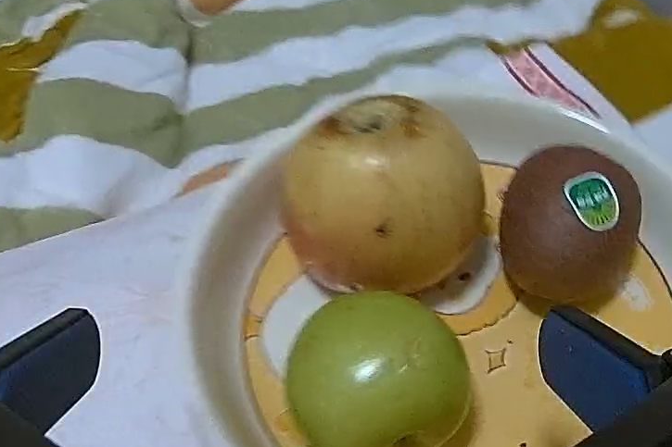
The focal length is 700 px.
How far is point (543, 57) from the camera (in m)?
0.360
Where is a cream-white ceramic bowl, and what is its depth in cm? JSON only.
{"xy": [216, 254], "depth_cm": 24.2}
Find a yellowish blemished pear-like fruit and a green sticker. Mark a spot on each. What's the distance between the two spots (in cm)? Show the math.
Yellowish blemished pear-like fruit: at (383, 193), depth ≈ 21.8 cm
Green sticker: at (594, 201), depth ≈ 22.6 cm
Gap in the image plane ≈ 7.5 cm
Depth gap = 22.6 - 21.8 = 0.8 cm
Distance = √(gap in the image plane² + depth gap²) = √(7.5² + 0.8²) = 7.5 cm
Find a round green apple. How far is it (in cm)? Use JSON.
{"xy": [378, 380], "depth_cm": 18.1}
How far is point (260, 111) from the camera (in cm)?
62.5
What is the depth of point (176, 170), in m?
0.571
